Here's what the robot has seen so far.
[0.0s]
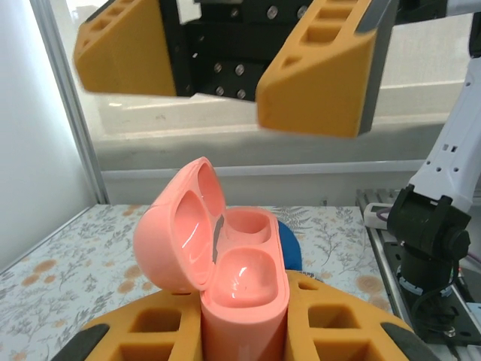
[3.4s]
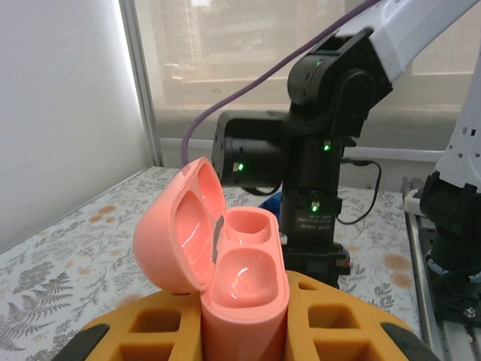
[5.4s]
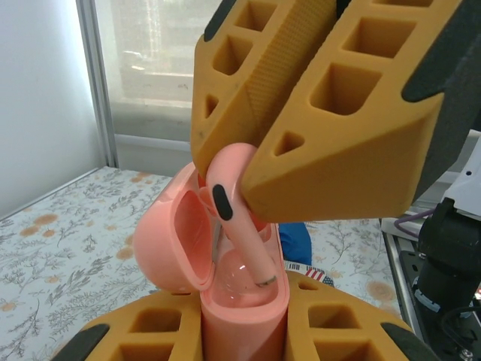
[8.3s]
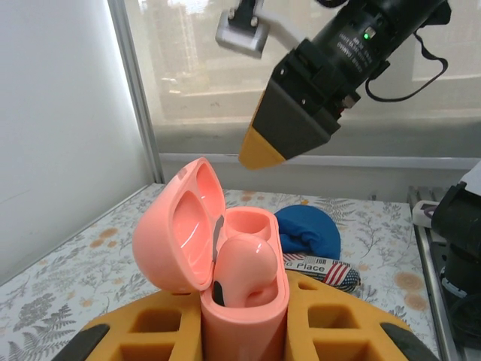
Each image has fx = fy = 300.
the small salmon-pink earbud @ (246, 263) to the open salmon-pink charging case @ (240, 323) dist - 1.3 cm
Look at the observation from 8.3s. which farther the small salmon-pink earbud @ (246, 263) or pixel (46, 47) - pixel (46, 47)
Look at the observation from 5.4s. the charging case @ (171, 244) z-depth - 6.4 cm
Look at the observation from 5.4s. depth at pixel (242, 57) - 7.9 cm
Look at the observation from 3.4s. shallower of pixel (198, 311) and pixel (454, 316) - pixel (198, 311)
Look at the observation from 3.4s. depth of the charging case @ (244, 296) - 6.9 cm
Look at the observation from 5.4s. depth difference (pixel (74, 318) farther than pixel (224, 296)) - 30.0 cm
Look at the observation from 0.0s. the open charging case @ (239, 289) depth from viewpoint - 7.1 cm
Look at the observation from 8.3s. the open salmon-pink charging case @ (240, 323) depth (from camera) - 6.1 cm
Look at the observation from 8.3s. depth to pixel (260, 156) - 22.5 cm
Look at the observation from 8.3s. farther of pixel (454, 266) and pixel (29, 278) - pixel (29, 278)
